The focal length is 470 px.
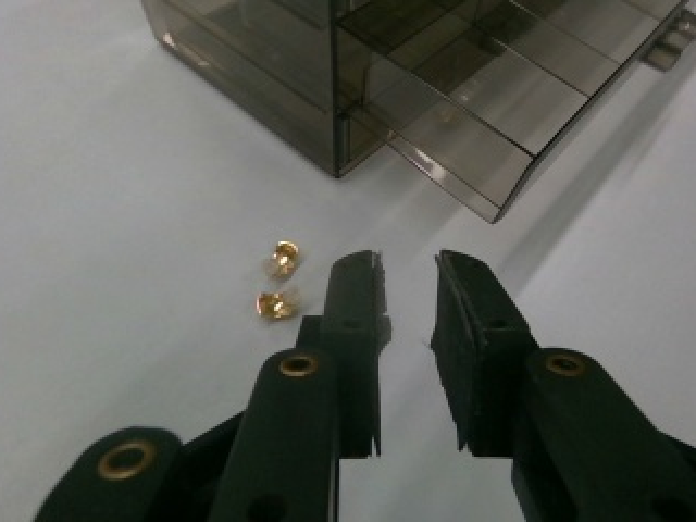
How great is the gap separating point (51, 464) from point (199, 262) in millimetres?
80

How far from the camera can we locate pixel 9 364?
0.163 meters

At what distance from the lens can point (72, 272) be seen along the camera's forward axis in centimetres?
18.0

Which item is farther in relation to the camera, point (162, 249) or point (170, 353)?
point (162, 249)

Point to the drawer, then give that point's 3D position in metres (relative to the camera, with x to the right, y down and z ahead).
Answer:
(477, 96), at (0.063, -0.080, 0.229)

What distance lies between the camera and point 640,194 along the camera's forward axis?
0.664 feet

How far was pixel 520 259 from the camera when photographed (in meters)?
0.185

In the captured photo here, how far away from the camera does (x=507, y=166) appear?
13.9 centimetres

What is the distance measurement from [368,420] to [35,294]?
6.15 inches

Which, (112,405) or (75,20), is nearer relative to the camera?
(112,405)

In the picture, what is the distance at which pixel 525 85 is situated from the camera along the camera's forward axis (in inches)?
9.20

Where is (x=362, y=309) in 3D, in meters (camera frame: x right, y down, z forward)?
(0.002, 0.008, 0.081)

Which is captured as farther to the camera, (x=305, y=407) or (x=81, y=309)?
(x=81, y=309)

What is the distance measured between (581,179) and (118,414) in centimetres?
20.4

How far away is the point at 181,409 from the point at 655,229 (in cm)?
19.8

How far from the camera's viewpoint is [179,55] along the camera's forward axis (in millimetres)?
234

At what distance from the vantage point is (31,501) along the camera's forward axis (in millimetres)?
142

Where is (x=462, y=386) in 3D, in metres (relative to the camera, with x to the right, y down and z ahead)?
(0.020, 0.022, 0.081)
